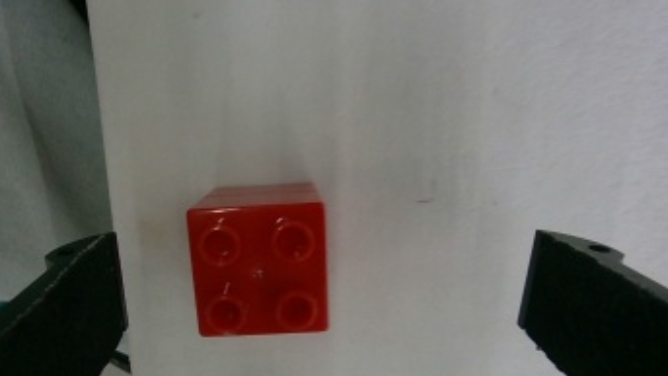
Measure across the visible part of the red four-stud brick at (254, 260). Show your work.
Real span ≈ 3.1 cm
Edges: (191, 264), (325, 256)
Span in the image = sqrt((325 - 191)^2 + (264 - 256)^2) = 134 px
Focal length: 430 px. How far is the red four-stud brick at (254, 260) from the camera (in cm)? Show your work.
Distance from the camera = focal length * real span / span in the image = 430 * 3.1 / 134 = 9.9 cm
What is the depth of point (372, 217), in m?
0.14
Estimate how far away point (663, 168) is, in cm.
13.5
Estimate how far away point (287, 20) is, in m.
0.12
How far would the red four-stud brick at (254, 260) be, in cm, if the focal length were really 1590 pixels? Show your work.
Distance from the camera = focal length * real span / span in the image = 1590 * 3.1 / 134 = 36.8 cm
